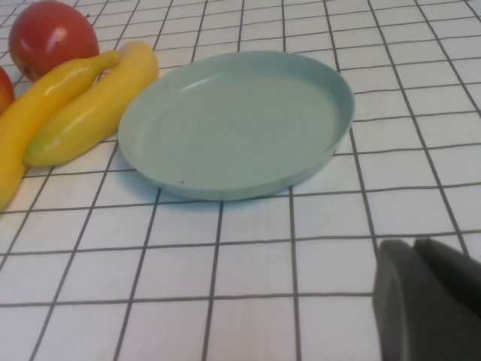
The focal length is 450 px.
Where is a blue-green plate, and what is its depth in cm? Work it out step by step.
Position in the image: (234, 124)
Edges: (119, 141), (353, 111)
Apparent size = √((353 − 119)² + (141 − 111)²) = 236 px
True size ≈ 18.2 cm
Distance = focal length × true size / apparent size = 450 × 18.2 / 236 = 34.7 cm
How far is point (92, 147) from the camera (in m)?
0.378
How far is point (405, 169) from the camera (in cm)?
31.8
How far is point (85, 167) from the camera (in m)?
0.364
